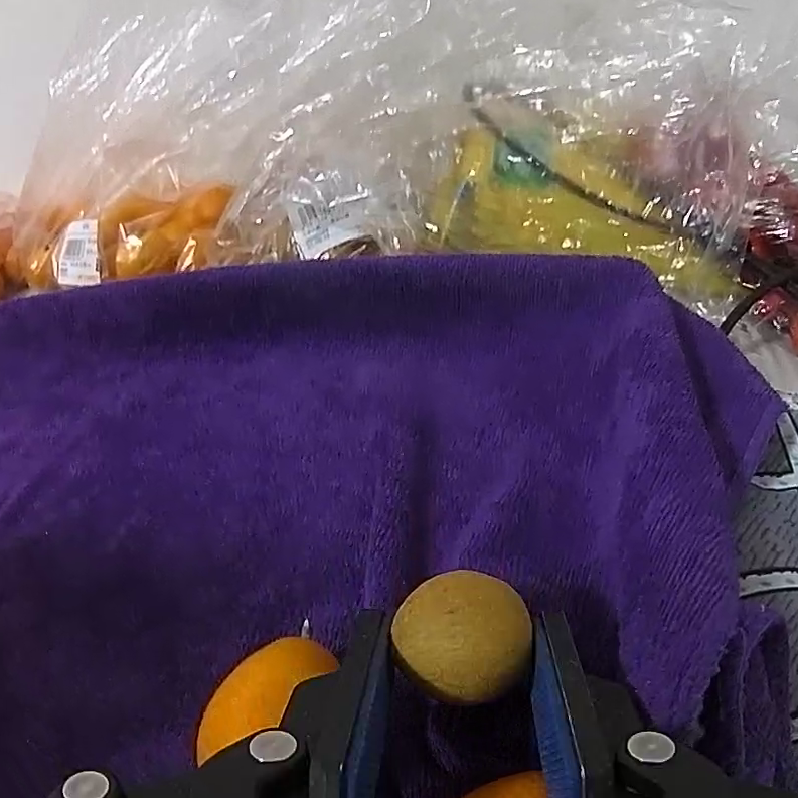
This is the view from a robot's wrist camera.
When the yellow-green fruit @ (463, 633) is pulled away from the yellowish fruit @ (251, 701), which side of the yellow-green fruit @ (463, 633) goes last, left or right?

Left.

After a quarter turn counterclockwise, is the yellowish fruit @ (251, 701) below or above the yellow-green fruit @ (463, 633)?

Below.

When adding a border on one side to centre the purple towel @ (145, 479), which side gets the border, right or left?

Left.

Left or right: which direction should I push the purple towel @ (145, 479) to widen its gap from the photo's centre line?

Left.

